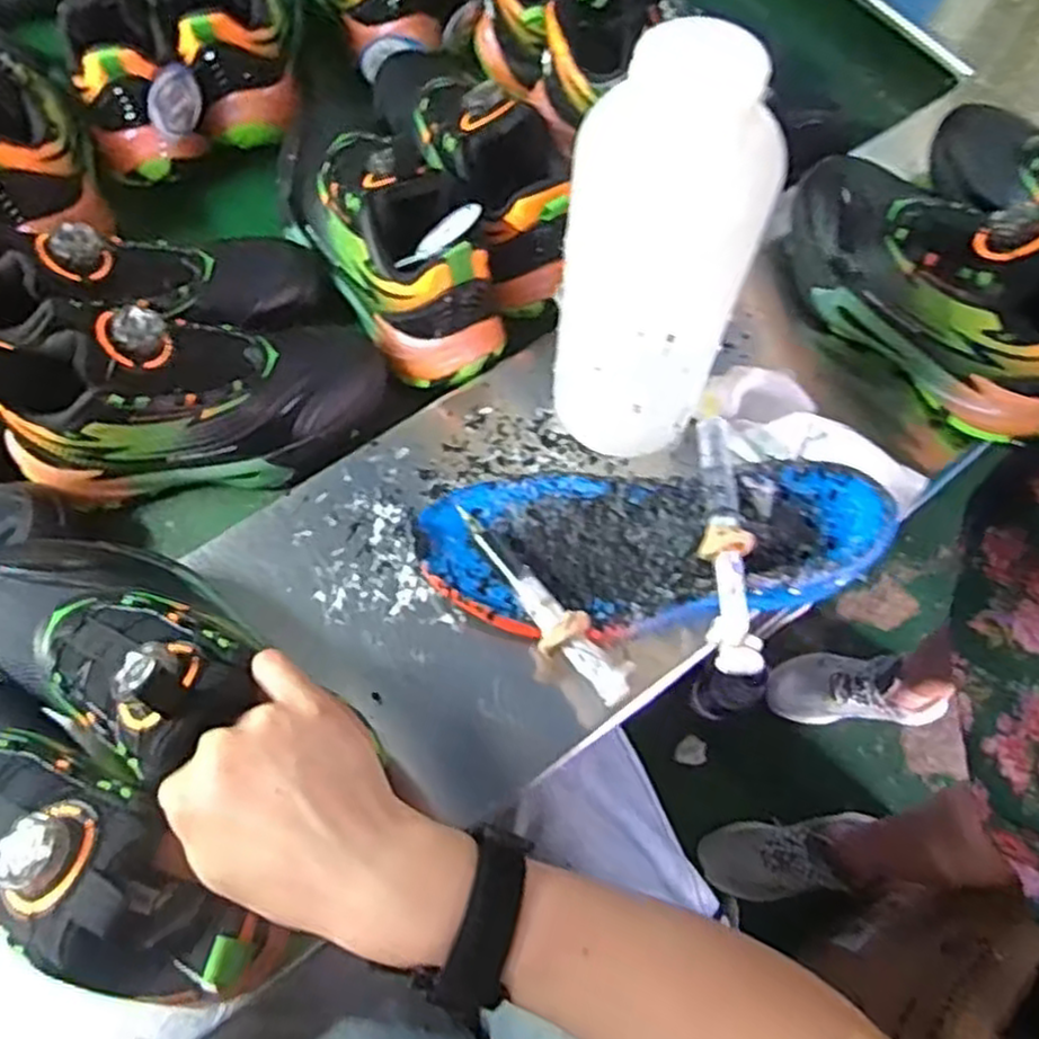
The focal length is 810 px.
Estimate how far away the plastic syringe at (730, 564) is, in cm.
45.8
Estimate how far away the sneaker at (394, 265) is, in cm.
56.4
